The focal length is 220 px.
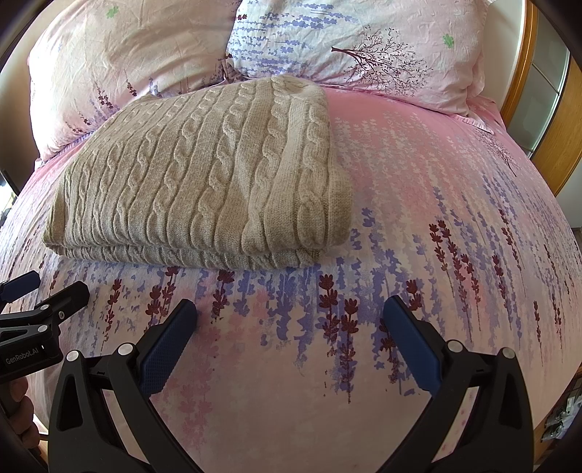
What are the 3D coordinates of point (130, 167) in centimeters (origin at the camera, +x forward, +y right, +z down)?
(10.9, -9.9, -4.3)

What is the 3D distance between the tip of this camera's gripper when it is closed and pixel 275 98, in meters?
0.14

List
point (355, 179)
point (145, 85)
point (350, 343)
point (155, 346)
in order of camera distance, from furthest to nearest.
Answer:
point (145, 85) > point (355, 179) > point (350, 343) > point (155, 346)

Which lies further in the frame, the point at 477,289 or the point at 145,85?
the point at 145,85

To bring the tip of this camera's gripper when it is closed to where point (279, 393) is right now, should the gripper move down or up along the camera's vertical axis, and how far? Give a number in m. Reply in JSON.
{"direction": "down", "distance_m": 0.036}

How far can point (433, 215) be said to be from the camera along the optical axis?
142 mm

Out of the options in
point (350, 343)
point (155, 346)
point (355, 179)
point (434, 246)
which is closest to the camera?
point (155, 346)

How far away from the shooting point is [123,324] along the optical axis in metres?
0.10

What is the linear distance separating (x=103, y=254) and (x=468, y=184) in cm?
31.3

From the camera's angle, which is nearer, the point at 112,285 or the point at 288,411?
the point at 288,411

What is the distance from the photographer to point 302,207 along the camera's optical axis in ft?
0.28

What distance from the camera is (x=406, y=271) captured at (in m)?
0.12

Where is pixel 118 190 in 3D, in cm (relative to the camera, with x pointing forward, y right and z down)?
(10.1, -10.1, -2.7)

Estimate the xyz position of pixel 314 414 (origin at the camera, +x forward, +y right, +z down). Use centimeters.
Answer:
(7.9, 1.1, 8.2)

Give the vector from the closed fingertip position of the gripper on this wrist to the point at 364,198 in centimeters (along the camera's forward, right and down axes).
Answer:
(2.1, 5.1, -6.3)

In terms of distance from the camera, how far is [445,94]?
217mm

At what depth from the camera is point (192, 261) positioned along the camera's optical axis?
11.4 centimetres

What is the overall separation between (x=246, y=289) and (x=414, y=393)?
106 millimetres

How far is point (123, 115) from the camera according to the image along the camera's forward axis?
151 mm

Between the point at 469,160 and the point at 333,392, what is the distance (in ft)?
0.88

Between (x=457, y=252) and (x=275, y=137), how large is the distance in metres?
0.14

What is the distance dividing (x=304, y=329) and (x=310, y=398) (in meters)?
0.04

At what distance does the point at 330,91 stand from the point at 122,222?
295 mm

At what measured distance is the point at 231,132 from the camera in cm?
11.6

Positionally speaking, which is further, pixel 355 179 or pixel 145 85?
pixel 145 85

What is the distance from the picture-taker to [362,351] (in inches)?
3.78

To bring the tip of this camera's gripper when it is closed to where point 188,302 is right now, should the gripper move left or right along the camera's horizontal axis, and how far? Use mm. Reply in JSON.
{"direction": "left", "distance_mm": 51}
